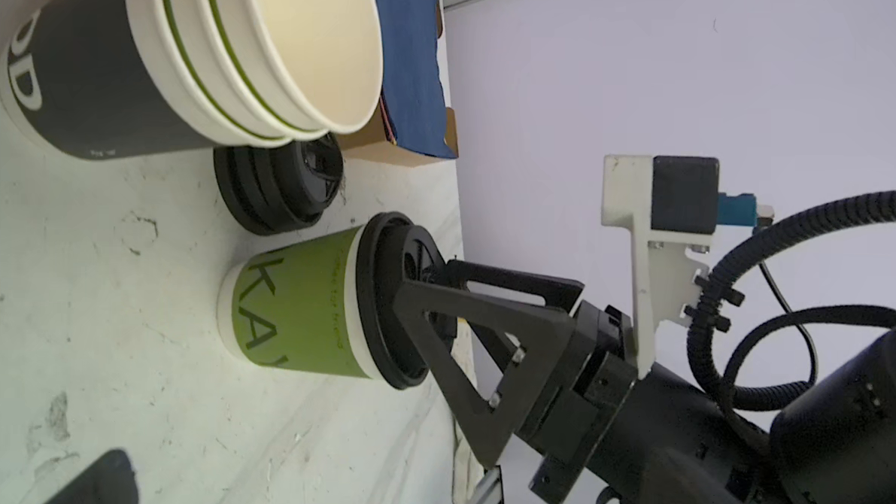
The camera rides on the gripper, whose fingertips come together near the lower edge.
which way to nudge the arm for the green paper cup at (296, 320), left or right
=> Left.
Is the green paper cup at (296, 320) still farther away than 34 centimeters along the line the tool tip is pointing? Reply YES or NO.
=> NO.
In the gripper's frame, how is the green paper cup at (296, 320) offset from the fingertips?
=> Left: 5.4 centimeters / down: 9.1 centimeters / forward: 15.1 centimeters.
